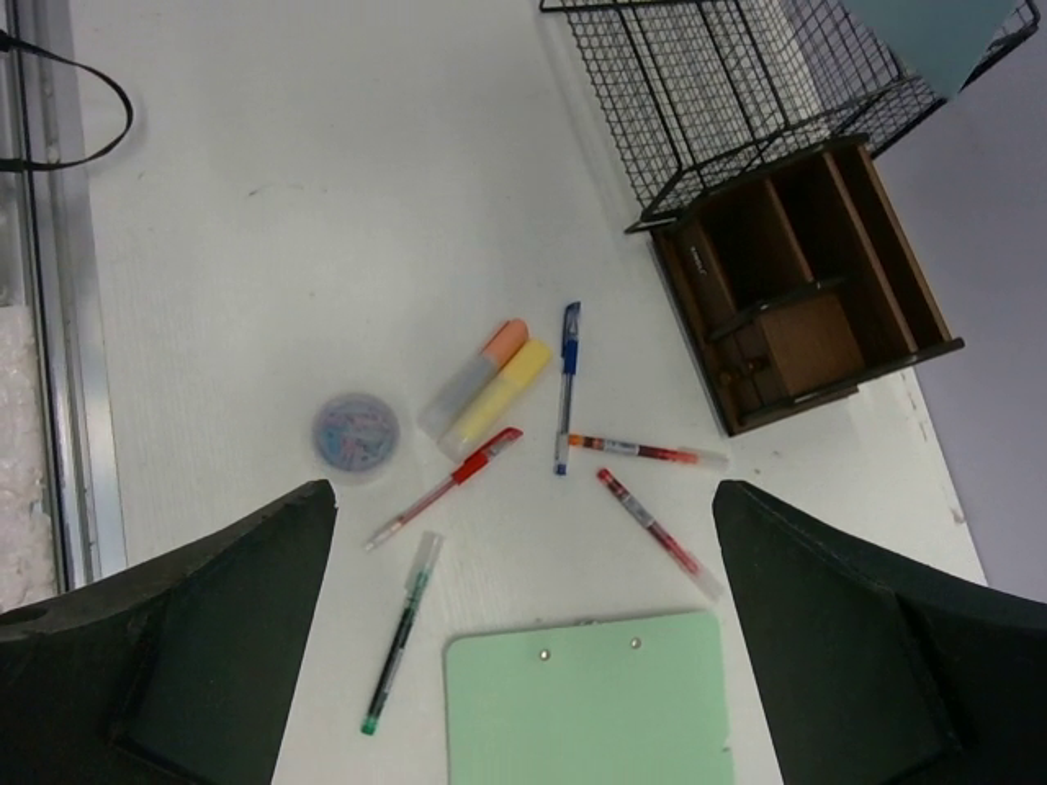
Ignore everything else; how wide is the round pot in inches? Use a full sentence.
The round pot is approximately 2.2 inches in width.
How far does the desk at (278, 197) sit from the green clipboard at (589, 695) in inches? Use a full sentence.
The 3D distance between the green clipboard and the desk comes to 18.0 inches.
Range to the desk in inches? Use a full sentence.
Along the camera's viewing axis, the desk is 20.3 inches out.
